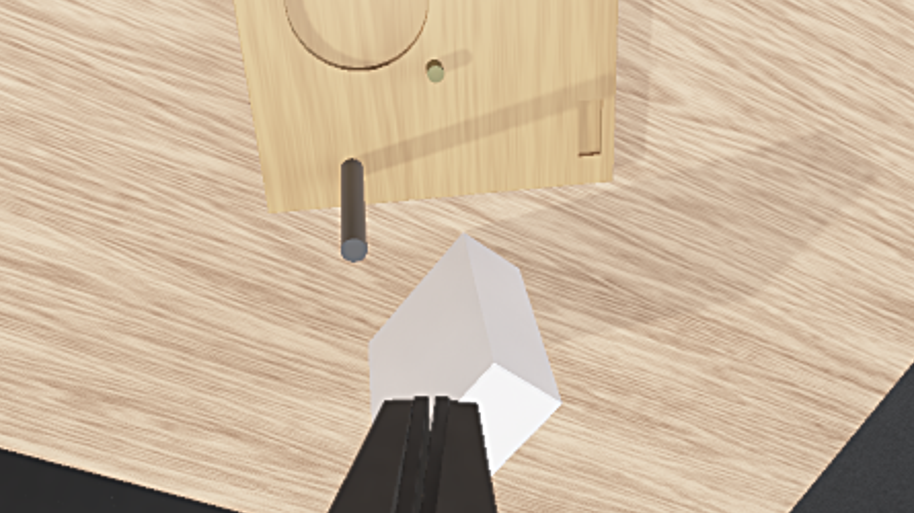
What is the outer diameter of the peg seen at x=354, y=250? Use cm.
1
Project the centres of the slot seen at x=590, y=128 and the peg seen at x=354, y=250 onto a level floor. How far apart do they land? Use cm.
9
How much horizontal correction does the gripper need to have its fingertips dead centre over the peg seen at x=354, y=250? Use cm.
7
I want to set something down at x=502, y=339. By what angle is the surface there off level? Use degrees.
90
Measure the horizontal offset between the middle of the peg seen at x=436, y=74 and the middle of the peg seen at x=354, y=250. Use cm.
5
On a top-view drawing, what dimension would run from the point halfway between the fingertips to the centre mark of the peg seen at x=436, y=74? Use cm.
3
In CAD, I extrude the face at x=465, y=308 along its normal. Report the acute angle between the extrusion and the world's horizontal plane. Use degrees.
0
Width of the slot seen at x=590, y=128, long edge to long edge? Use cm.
1
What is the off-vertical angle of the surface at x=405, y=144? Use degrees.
90
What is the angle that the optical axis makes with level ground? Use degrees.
60
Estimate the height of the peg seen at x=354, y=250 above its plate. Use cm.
6
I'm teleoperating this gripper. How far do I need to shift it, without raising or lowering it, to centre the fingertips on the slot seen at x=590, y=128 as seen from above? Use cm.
9
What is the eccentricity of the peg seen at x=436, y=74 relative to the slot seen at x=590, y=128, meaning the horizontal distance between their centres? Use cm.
7
